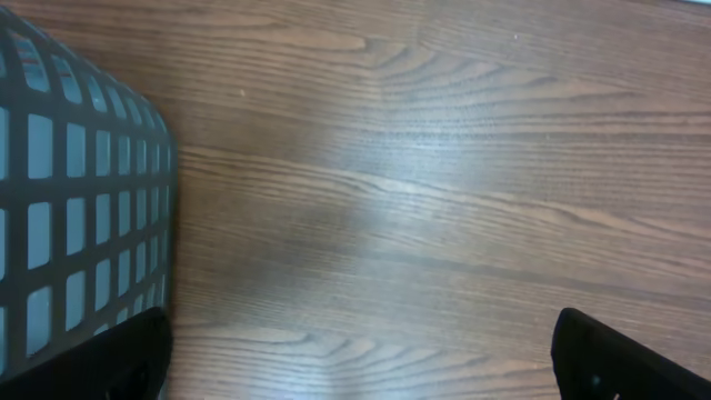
Give the sideways, vertical and forward/back distances from the fingertips to the grey plastic basket near 87,145. Answer in mm.
133 left / 19 up / 100 forward
